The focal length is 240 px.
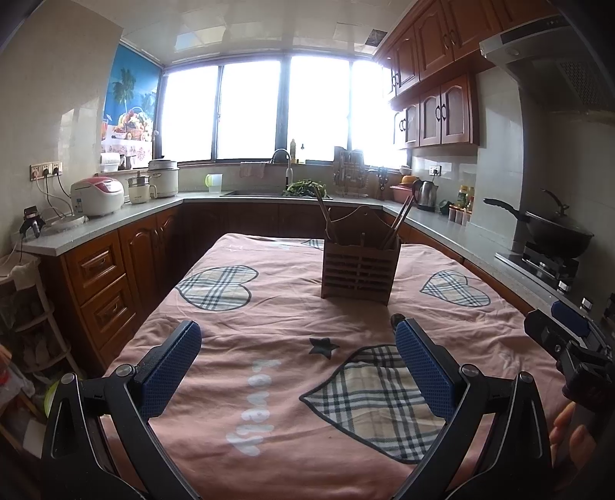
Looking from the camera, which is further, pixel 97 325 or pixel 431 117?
pixel 431 117

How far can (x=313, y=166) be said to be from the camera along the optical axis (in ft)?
6.57

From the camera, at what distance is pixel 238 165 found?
2.00 metres

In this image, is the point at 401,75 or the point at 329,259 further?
the point at 401,75

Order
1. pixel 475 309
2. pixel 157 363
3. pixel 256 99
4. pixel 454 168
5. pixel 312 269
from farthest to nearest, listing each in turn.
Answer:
pixel 256 99 → pixel 454 168 → pixel 312 269 → pixel 475 309 → pixel 157 363

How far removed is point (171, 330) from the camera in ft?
1.09

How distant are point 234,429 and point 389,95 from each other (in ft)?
7.34

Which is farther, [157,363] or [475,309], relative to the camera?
[475,309]

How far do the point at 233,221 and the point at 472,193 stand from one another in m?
1.63

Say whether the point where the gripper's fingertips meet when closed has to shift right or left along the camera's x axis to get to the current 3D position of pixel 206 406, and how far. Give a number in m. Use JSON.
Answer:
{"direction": "left", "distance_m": 0.102}

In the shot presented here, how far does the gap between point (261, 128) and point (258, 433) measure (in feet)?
7.83

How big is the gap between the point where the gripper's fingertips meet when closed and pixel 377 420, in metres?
0.19

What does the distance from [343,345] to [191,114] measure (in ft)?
8.47

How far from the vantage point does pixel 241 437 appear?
17.9 centimetres

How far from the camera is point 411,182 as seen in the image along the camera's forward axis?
180.6 centimetres

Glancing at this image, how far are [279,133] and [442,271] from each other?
6.591 ft

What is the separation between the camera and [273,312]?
0.41m

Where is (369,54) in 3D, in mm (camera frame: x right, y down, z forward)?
(737, -1987, 1685)

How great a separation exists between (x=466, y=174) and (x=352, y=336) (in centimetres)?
156.5

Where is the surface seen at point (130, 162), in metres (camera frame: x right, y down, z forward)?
(-1.390, -0.756, 1.540)

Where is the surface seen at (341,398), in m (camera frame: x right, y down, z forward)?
(0.055, 0.175, 0.242)

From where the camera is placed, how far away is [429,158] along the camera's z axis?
5.792 ft

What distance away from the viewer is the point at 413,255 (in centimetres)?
73.9

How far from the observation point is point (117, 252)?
2.959 feet

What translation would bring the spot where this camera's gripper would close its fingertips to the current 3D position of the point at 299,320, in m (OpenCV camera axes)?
(0.006, 0.080, 0.259)

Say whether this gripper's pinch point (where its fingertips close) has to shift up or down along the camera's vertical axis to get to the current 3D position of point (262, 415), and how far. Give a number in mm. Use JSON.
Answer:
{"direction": "down", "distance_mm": 144}

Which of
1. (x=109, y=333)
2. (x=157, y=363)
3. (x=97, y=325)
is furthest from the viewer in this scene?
(x=109, y=333)
